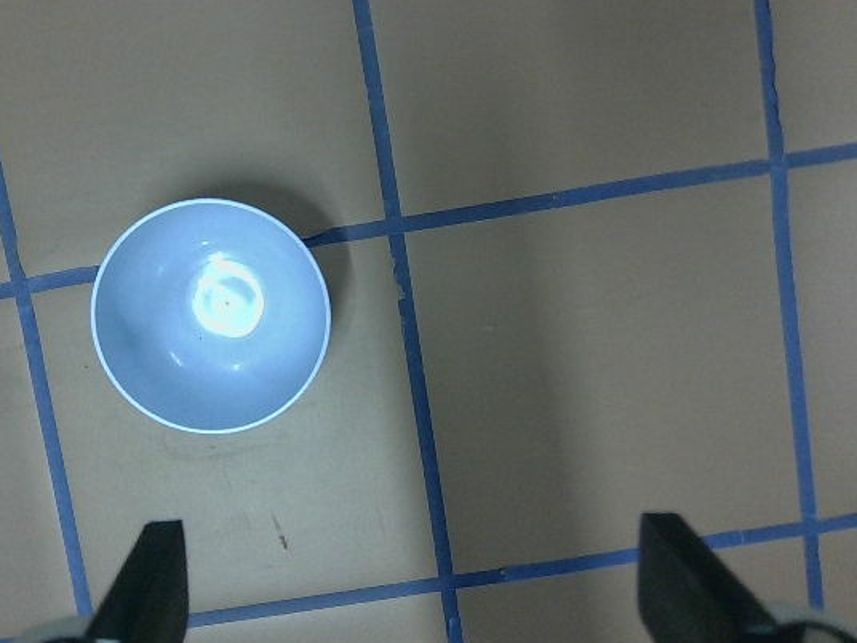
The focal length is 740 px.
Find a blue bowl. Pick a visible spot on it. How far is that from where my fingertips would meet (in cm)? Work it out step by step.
Where the fingertips would meet: at (407, 532), depth ≈ 16.0 cm
Blue bowl: at (211, 317), depth ≈ 47.6 cm
Forward = object depth - fingertip depth = 47.6 - 16.0 = 31.6 cm
Right of the fingertips ≈ -10.1 cm
Down from the fingertips ≈ -2.5 cm
Total distance = √(forward² + right² + down²) = √(31.6² + (-10.1)² + (-2.5)²) = 33.3 cm
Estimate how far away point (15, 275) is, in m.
0.48
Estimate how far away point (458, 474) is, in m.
0.49
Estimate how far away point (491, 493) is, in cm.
49.1
